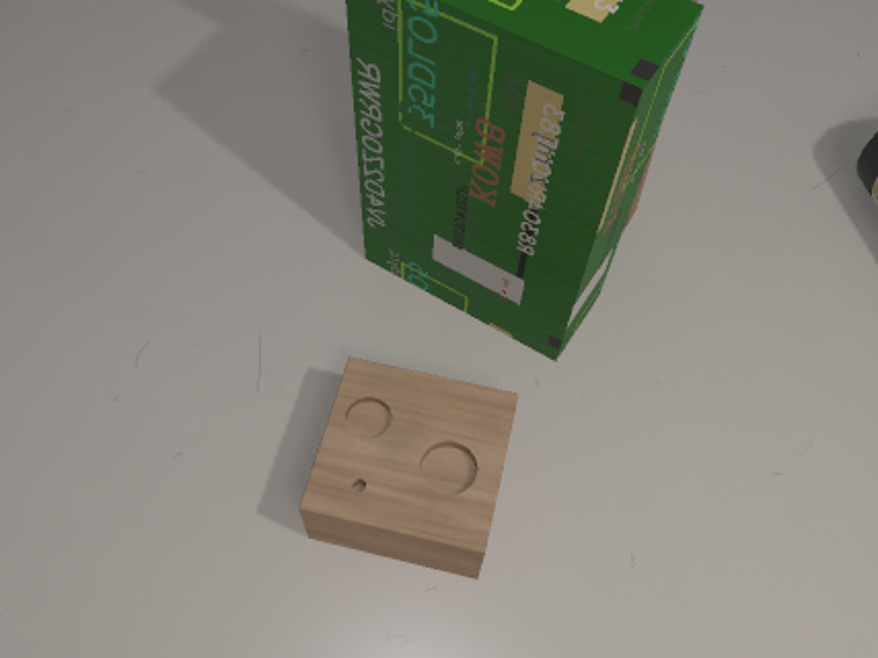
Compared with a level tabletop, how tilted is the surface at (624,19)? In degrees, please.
0
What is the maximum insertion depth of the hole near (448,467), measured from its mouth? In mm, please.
5
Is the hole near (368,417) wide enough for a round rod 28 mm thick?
No
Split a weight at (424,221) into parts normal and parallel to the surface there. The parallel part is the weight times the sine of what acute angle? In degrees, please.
90
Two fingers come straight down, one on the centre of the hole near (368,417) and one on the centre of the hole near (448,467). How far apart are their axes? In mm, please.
34
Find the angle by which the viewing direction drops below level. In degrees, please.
58
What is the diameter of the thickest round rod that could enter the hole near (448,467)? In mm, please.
20
